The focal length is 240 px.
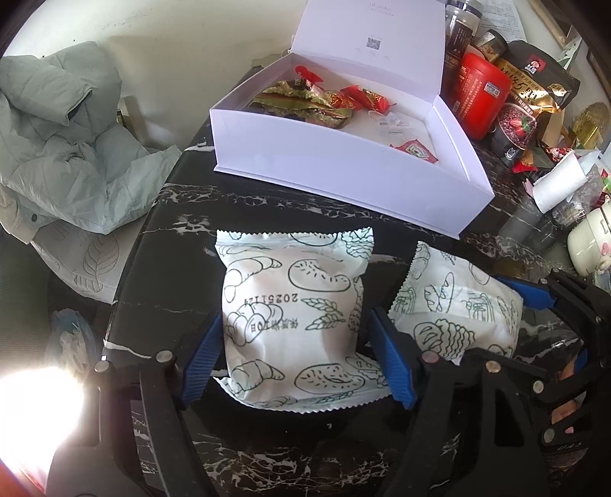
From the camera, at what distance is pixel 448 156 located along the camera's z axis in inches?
8.23

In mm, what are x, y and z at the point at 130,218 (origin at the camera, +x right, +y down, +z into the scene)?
(-390, -61, 440)

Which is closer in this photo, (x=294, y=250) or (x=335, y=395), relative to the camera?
(x=335, y=395)

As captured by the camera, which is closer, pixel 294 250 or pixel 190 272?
pixel 294 250

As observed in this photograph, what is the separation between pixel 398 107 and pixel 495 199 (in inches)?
7.59

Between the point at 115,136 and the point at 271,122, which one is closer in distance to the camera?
the point at 271,122

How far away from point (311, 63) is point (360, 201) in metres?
0.242

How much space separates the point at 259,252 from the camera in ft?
0.376

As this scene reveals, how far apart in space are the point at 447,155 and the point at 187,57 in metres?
0.621

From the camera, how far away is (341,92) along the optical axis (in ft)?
0.788

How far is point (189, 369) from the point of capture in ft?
0.221

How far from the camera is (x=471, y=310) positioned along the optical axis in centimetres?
9.5

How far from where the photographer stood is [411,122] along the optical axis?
10.90 inches

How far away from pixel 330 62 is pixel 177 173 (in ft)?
0.843

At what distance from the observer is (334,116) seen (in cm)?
17.9

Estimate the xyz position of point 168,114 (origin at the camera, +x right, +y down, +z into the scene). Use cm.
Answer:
(-39.7, -39.8, 55.7)

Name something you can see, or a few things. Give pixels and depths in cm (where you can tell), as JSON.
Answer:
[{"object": "paper roll", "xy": [561, 184]}, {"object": "red canister", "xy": [481, 92]}, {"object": "cream pot", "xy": [588, 237]}, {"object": "grey puffer jacket", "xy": [65, 142]}, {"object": "black marble table", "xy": [267, 214], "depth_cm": 16.9}, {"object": "open white box", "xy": [344, 168], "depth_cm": 15.6}]

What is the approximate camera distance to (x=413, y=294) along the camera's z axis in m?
0.118
